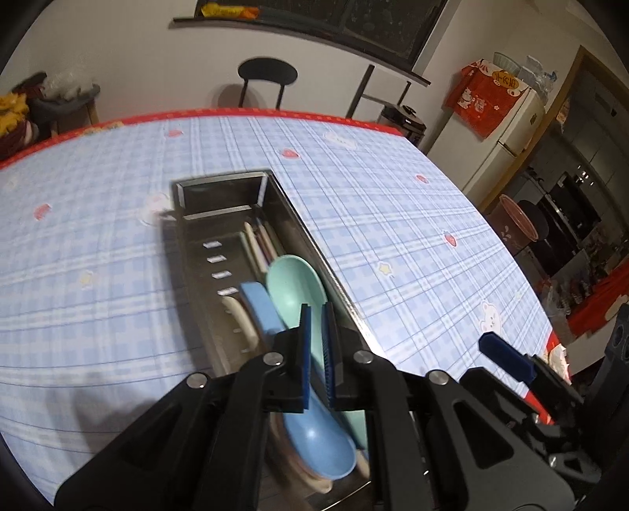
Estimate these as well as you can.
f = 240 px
Operator: i need the depth for the surface at x=327, y=179
Robot: The camera is 32 centimeters from the surface at x=327, y=179.
Operator: i need the depth for the surface at x=377, y=197
Robot: The camera is 33 centimeters from the surface at x=377, y=197.
Operator: i need the depth for the surface at x=493, y=233
Robot: The camera is 41 centimeters from the surface at x=493, y=233.
Operator: i need the depth for the surface at x=267, y=356
Robot: The camera is 8 centimeters from the surface at x=267, y=356.
Operator: i need the depth for the surface at x=326, y=428
Robot: The camera is 12 centimeters from the surface at x=326, y=428.
Operator: i need the depth for the surface at x=324, y=242
Robot: The camera is 24 centimeters from the surface at x=324, y=242.
